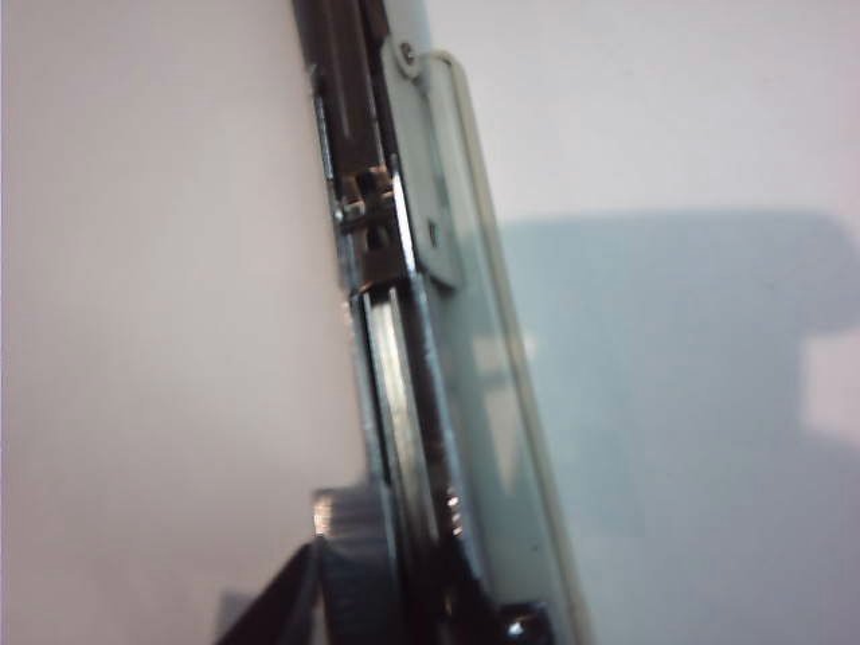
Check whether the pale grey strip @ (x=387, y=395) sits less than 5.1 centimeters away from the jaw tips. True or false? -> True.
